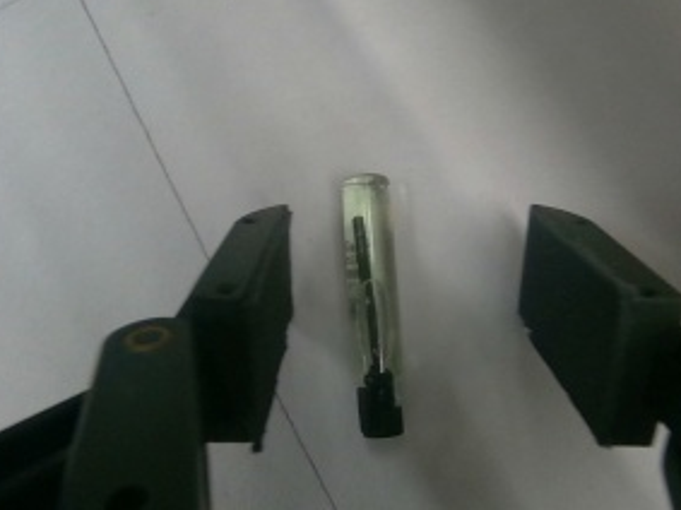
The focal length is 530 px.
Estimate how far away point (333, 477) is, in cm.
10.6
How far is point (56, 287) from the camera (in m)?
0.12
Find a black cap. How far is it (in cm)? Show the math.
Location: (381, 412)
Opposite edges: (373, 373), (384, 437)
Size in the image = sqrt((384 - 373)^2 + (437 - 373)^2) = 65 px
True size: about 1.2 cm
Depth = focal length * true size / size in the image = 530 * 1.2 / 65 = 9.8 cm
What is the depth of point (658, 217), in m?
0.11
